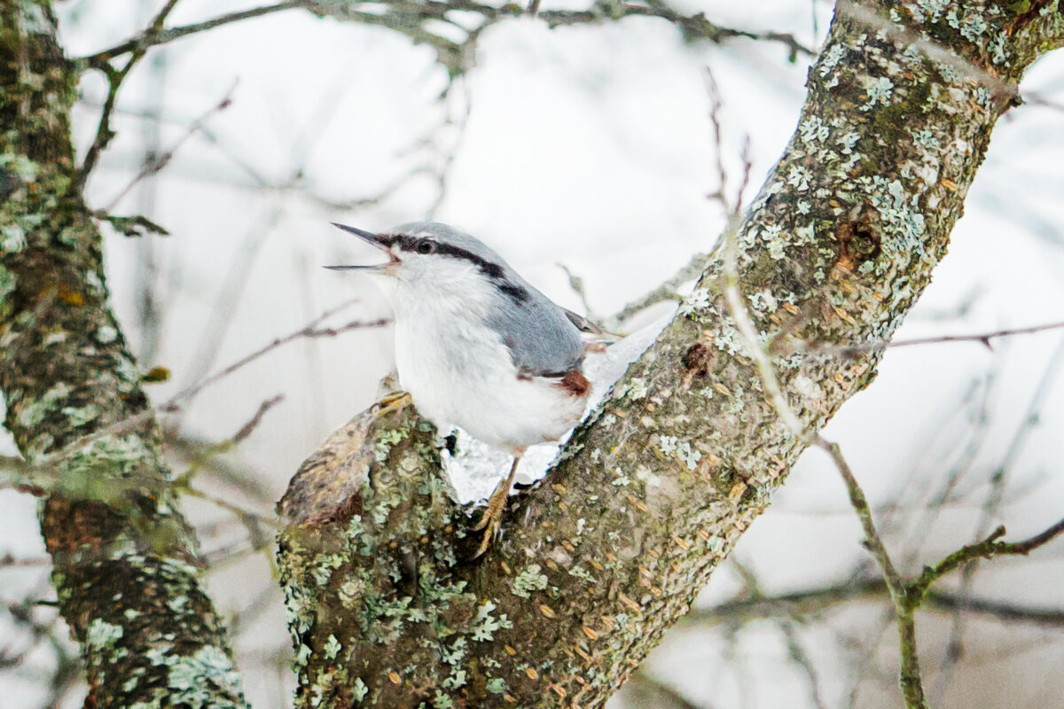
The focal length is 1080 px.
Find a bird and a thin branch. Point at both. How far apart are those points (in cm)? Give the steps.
Bird: at (481, 346), depth ≈ 32.6 cm
Thin branch: at (217, 375), depth ≈ 30.2 cm
Gap across the image ≈ 7.3 cm
Depth gap = 32.6 - 30.2 = 2.4 cm
Straight-line distance = sqrt(gap across the image^2 + depth gap^2) = sqrt(7.3^2 + 2.4^2) = 7.7 cm
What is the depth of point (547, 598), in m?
0.271
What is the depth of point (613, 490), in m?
0.271
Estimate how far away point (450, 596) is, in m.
0.278
